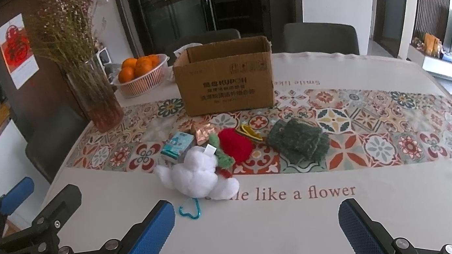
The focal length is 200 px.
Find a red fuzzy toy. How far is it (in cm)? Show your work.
Pixel: (235, 145)
Edges: (221, 130), (249, 157)
Apparent span = sqrt((249 - 221)^2 + (157 - 130)^2) = 39 px
Real span: about 7.5 cm
Distance = focal length * real span / apparent span = 200 * 7.5 / 39 = 38.5 cm
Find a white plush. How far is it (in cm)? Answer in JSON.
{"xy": [193, 178], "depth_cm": 32.3}
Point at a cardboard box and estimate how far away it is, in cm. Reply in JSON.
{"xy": [221, 76], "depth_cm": 44.5}
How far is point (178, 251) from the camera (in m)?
0.286
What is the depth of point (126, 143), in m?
0.493
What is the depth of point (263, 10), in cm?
152.6
